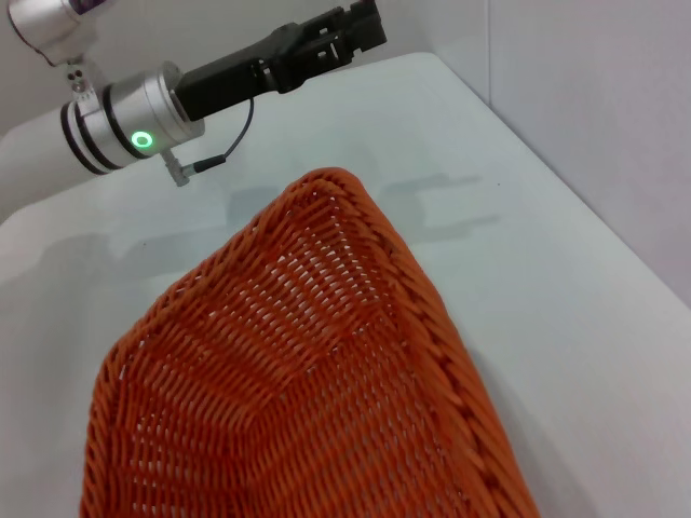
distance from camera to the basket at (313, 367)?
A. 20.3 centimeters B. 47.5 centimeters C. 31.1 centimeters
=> B
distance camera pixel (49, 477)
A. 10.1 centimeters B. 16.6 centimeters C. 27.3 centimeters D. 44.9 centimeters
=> D
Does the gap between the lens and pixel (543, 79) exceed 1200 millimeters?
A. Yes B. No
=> B
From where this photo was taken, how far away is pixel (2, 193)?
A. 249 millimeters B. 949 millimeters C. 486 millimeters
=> C
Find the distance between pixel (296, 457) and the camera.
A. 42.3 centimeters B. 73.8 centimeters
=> A
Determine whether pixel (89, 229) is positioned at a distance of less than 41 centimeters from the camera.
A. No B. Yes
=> A
